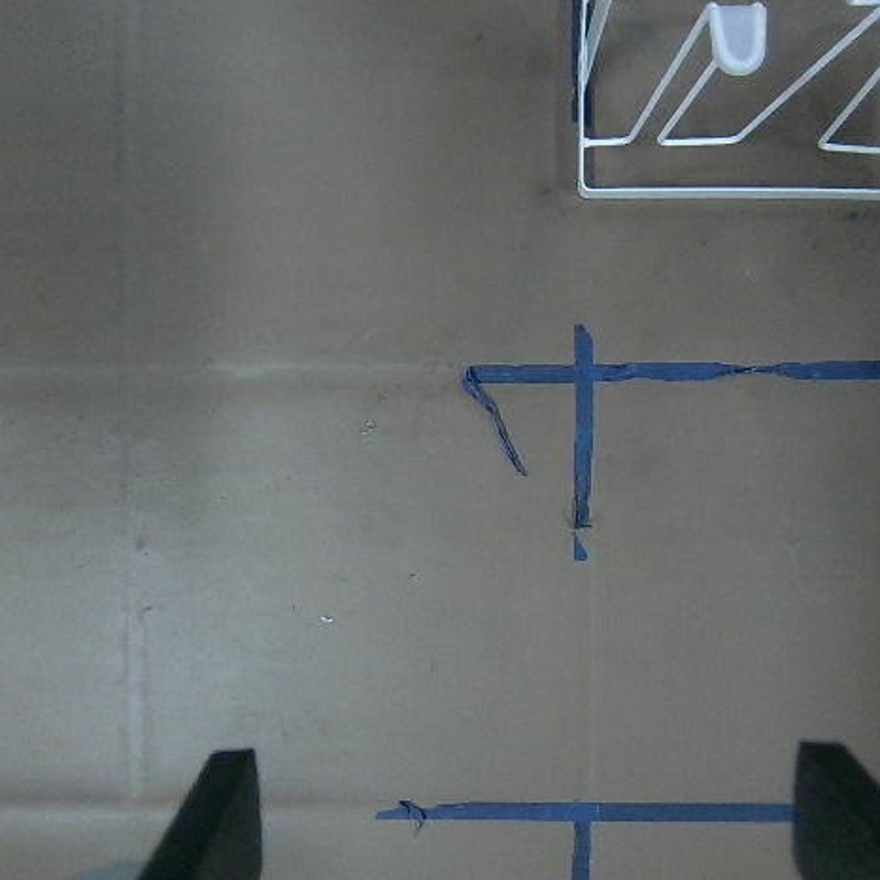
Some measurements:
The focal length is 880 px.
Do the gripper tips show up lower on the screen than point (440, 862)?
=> No.
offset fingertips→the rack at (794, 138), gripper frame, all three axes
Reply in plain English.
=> To bring the fingertips to the rack at (794, 138), the gripper must move 16.8 cm to the right, 18.9 cm up and 33.4 cm forward.
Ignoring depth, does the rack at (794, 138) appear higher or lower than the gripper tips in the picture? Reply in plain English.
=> The rack at (794, 138) is higher in the picture.
